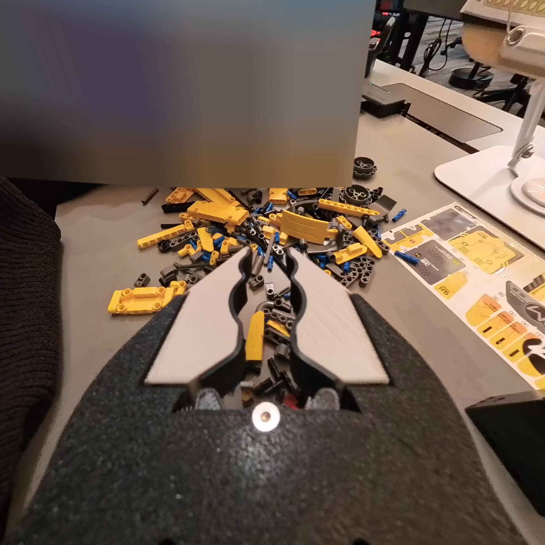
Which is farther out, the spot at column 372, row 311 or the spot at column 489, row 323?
The spot at column 489, row 323
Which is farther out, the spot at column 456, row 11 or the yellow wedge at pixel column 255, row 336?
The spot at column 456, row 11
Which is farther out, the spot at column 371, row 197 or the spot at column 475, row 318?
The spot at column 371, row 197
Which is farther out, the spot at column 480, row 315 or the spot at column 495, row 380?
The spot at column 480, row 315
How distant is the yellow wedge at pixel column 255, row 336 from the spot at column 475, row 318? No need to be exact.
Around 0.19 metres
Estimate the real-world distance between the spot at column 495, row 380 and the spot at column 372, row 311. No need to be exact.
Around 0.17 metres
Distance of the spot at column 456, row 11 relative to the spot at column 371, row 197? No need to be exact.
Around 0.19 metres
